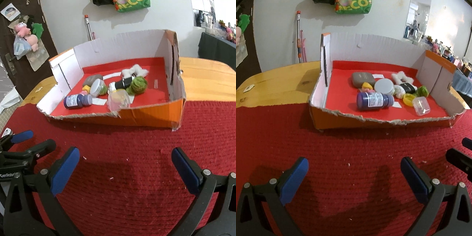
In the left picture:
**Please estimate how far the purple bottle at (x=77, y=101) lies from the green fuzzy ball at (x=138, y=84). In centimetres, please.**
11.6 cm

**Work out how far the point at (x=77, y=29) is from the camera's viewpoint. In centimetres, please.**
97.1 cm

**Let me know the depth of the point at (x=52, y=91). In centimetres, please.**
24.2 cm

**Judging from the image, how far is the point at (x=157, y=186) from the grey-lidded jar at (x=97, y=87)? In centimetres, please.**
19.8 cm

